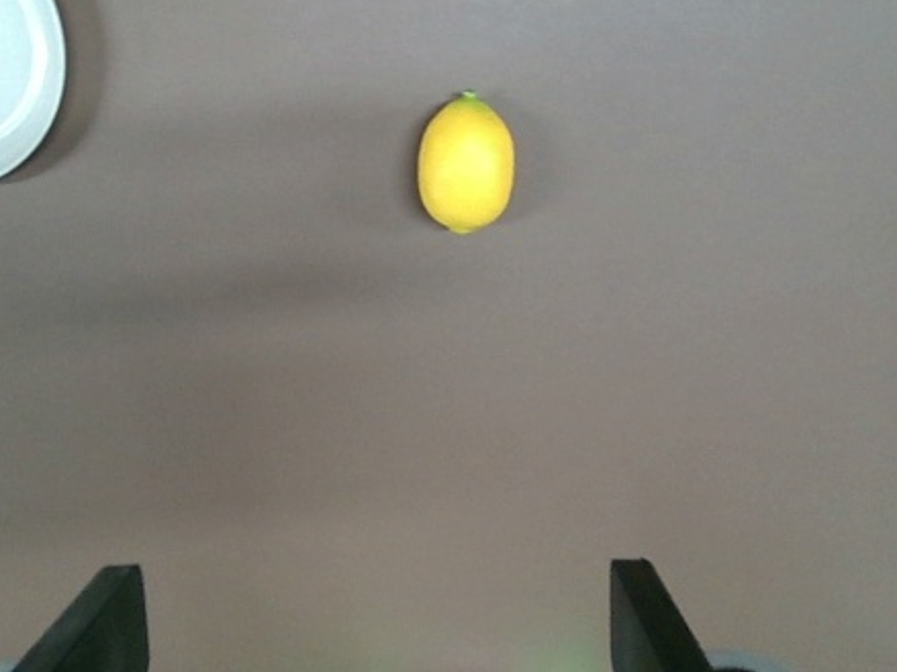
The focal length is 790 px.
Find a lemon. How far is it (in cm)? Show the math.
Position in the image: (464, 154)
Edge pixels: (425, 208), (505, 127)
Apparent span = √((505 − 425)² + (208 − 127)²) = 114 px
Actual span ≈ 7.3 cm
Distance from the camera = focal length × actual span / apparent span = 790 × 7.3 / 114 = 50.6 cm
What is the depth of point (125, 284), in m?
0.58
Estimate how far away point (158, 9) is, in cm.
52.0
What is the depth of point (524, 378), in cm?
60.0
